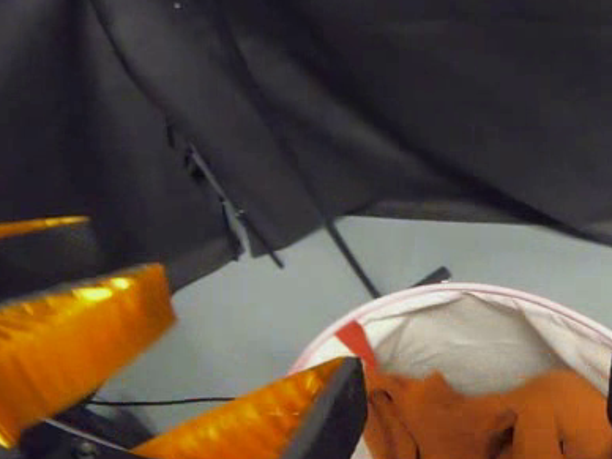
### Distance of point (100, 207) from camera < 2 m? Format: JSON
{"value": true}

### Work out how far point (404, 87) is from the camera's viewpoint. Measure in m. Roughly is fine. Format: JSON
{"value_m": 0.8}

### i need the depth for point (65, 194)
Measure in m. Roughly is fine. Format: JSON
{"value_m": 1.3}

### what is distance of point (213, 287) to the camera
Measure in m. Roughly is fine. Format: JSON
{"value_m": 1.6}

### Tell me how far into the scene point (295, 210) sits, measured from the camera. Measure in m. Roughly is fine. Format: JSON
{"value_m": 1.2}

